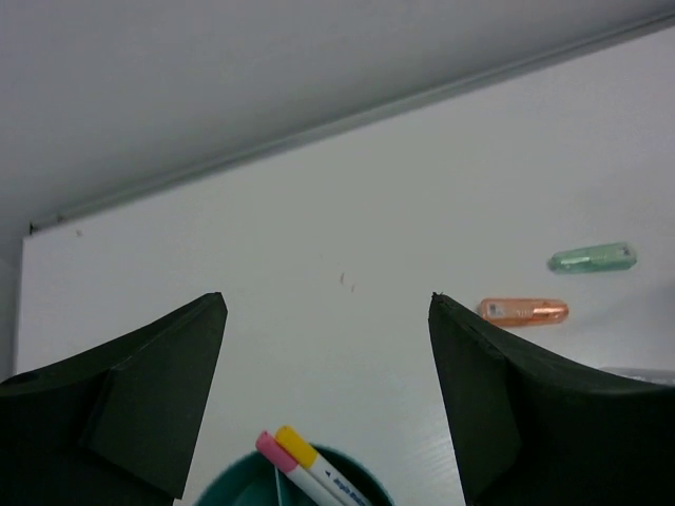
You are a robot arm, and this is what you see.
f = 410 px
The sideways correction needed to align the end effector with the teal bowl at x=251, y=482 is 6.0cm to the left.
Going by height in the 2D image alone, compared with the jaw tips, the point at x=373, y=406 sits lower.
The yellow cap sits 15.8cm from the gripper's fingertips.
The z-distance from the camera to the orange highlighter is 40.3cm.
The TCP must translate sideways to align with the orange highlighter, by 16.3cm to the right.
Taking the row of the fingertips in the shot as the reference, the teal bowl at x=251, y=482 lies below it.
